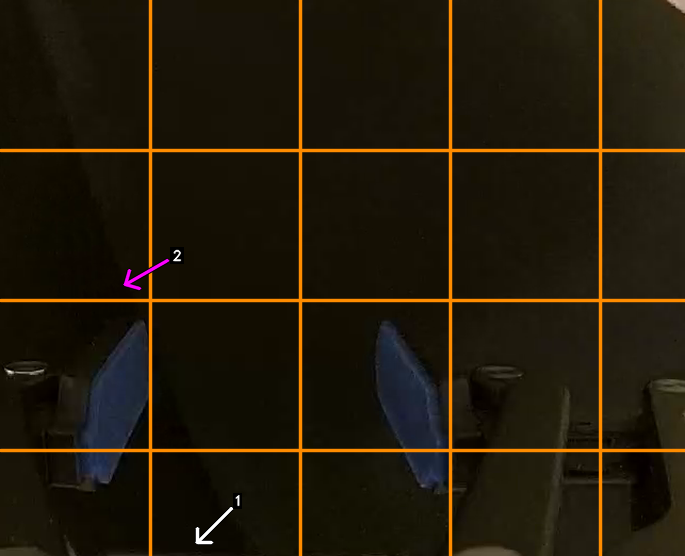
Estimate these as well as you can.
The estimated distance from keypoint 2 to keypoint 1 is 0.052 metres.
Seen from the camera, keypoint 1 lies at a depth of 0.147 metres.
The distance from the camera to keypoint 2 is 0.145 metres.
